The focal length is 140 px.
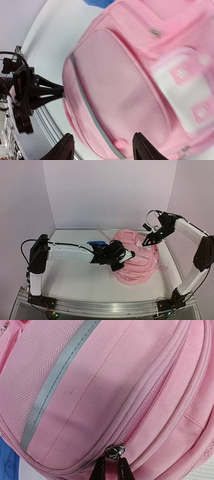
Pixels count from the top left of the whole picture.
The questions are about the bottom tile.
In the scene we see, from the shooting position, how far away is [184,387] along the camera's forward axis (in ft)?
0.317

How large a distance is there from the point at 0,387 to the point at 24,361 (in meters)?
0.046

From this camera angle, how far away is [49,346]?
0.093 meters

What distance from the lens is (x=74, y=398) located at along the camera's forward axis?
9.1cm

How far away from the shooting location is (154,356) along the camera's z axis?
85mm

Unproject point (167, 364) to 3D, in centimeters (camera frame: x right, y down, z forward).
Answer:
(4.0, -2.3, 8.7)

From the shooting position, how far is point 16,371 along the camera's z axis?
106mm

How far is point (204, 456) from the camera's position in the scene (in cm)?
12.3

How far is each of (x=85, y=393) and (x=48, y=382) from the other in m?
0.028

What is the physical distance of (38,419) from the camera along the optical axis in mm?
98

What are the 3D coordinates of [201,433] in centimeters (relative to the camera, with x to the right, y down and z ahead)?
(8.6, 3.2, 10.7)

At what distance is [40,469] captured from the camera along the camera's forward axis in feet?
0.340

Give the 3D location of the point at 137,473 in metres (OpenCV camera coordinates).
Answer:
(0.025, 0.063, 0.107)

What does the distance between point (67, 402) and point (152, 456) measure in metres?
0.079

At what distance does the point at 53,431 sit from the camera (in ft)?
0.316

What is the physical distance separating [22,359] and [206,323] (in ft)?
0.563

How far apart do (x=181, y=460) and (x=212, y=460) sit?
0.313 feet

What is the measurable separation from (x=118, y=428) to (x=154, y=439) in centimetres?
3.0
